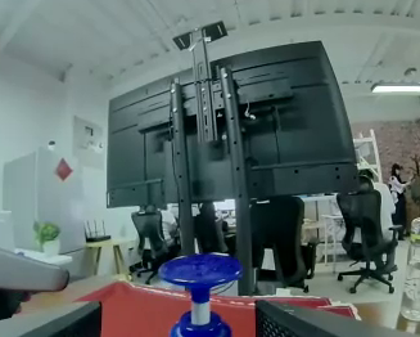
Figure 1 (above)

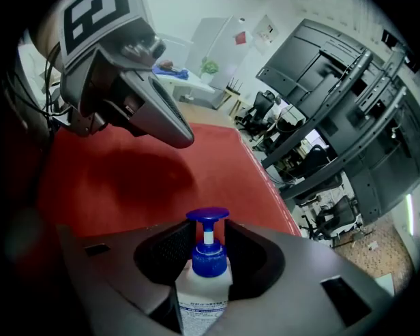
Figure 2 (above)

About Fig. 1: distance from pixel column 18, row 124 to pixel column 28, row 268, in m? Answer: around 2.38m
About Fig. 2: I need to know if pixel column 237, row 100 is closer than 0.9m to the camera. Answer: no
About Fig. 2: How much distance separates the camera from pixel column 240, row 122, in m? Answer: around 2.87m
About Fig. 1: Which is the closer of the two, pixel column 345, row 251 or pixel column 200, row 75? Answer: pixel column 200, row 75
